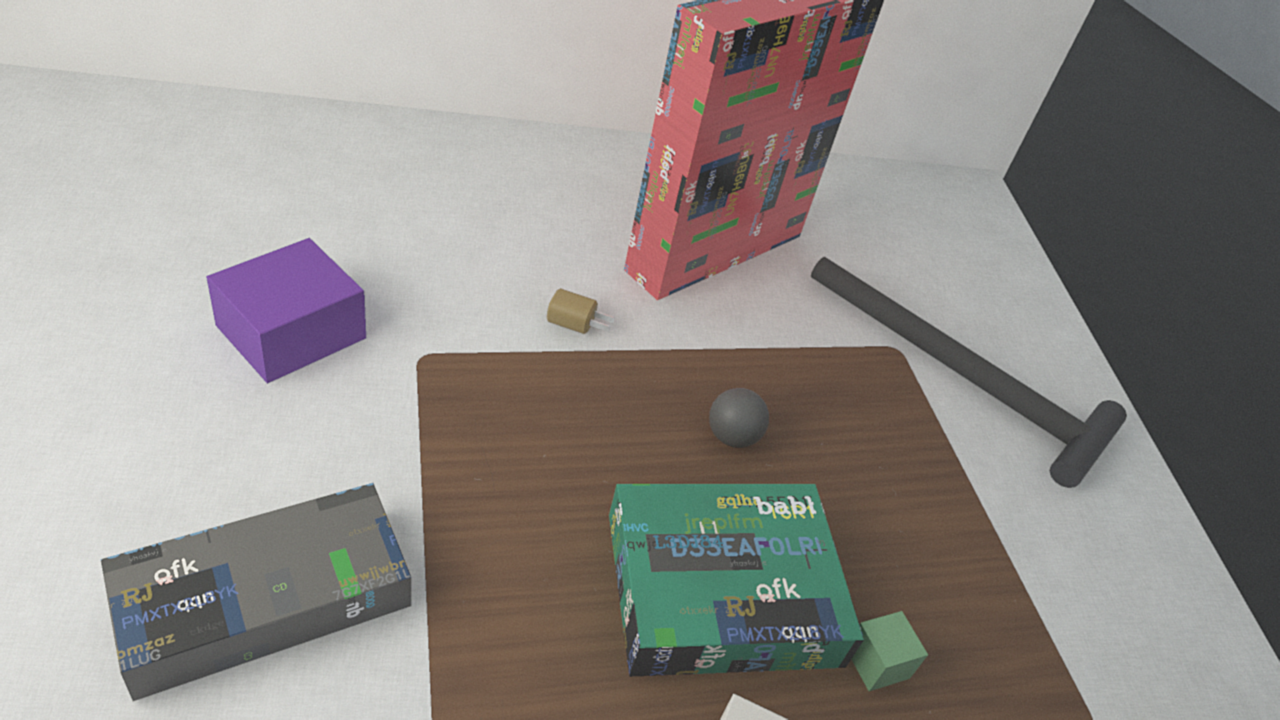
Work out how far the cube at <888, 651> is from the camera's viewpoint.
Roughly 0.652 m
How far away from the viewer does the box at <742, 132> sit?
Roughly 0.831 m
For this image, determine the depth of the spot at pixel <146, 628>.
Roughly 0.575 m
